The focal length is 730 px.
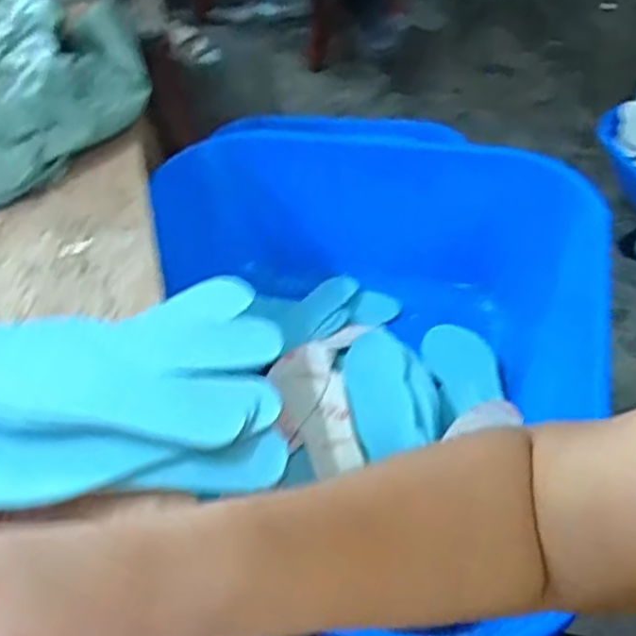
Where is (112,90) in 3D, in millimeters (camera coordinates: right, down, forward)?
(-209, -230, 764)

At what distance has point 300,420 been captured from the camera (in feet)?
2.406

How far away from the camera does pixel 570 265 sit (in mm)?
824

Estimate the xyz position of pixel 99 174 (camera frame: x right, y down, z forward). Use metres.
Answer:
(-0.209, -0.136, 0.711)

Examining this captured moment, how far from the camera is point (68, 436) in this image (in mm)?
467

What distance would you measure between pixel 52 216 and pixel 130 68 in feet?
0.653

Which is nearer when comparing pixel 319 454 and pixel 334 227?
pixel 319 454

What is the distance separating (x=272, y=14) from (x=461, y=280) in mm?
1877

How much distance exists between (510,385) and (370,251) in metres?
0.247

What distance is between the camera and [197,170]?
3.034ft

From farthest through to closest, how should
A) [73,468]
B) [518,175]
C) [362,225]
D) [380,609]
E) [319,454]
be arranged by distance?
1. [362,225]
2. [518,175]
3. [319,454]
4. [73,468]
5. [380,609]

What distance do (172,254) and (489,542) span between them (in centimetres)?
67.5

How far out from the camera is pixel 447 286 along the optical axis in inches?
36.28

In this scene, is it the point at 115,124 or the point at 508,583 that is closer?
the point at 508,583

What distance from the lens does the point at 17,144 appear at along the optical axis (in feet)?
2.335

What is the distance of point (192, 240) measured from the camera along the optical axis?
939mm

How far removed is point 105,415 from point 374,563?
0.241 m

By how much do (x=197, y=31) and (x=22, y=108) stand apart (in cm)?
179.6

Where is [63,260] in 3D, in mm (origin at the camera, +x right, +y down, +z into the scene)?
(-220, -48, 639)

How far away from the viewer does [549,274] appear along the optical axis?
0.846 meters

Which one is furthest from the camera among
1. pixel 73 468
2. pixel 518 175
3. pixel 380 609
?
pixel 518 175

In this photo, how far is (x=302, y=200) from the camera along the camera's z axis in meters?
0.942

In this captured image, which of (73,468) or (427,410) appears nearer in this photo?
(73,468)
